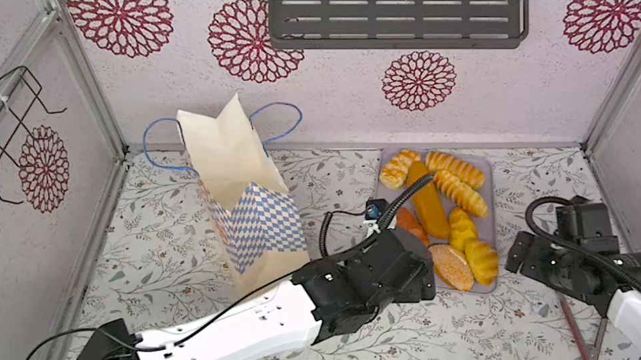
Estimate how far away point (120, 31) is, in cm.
103.7
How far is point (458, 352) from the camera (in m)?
0.911
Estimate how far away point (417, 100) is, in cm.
119.6
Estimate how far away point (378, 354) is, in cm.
90.4
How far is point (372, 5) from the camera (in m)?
0.960
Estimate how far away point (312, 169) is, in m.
1.200
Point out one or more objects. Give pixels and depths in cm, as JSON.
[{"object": "striped bread roll", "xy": [394, 174], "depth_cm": 112.8}]
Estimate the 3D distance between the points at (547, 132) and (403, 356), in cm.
71.7
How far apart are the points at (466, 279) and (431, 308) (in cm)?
8.9
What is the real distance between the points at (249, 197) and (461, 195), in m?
0.487
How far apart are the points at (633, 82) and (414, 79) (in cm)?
48.1
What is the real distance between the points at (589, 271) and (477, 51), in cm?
64.6
